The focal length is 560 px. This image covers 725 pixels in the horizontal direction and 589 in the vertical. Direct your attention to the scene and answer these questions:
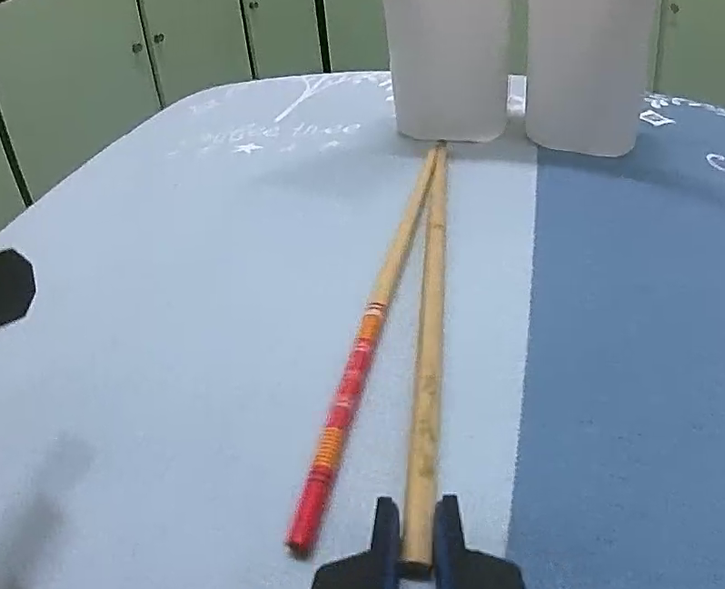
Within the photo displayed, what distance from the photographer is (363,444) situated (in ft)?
0.471

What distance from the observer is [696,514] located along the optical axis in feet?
0.365

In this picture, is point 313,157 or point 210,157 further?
point 210,157

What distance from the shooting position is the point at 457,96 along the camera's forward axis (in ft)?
0.968

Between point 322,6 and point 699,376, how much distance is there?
2.272 meters

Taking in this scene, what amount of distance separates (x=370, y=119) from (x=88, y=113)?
1.324 meters

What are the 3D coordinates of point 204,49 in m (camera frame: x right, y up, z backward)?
(-0.515, 0.802, -1.634)

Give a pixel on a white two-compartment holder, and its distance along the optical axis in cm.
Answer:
[592, 44], 25.1 cm

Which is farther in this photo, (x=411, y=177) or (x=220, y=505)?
(x=411, y=177)

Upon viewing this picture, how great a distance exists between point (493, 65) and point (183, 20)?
1.573 meters

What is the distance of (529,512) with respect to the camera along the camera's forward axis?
120mm

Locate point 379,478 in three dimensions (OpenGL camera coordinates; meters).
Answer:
(0.004, -0.046, -0.134)

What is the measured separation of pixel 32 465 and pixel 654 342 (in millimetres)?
205

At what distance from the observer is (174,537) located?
125 millimetres

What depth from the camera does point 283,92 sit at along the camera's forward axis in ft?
1.422

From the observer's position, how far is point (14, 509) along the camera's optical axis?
0.137m

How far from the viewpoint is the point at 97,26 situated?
1.280 m

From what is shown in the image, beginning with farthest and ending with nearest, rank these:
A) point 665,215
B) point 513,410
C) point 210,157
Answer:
point 210,157 > point 665,215 > point 513,410
